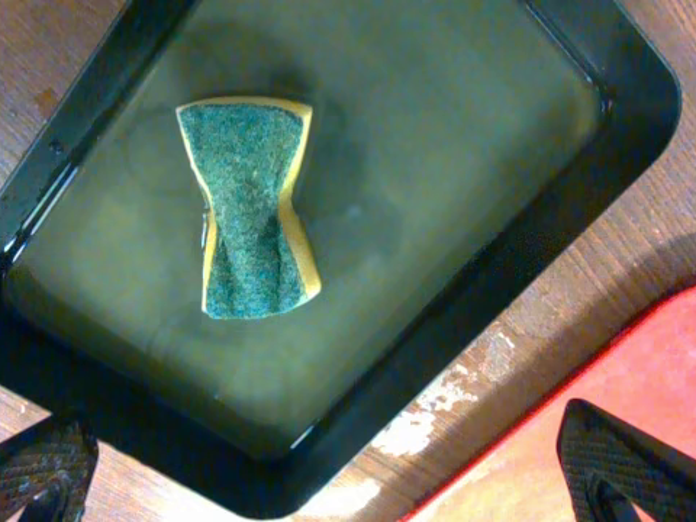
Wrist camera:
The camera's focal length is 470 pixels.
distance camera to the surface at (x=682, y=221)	0.251 m
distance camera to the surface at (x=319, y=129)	0.211 m
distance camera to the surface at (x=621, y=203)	0.244 m
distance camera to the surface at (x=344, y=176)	0.219 m
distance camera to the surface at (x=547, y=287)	0.255 m
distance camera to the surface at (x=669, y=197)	0.246 m
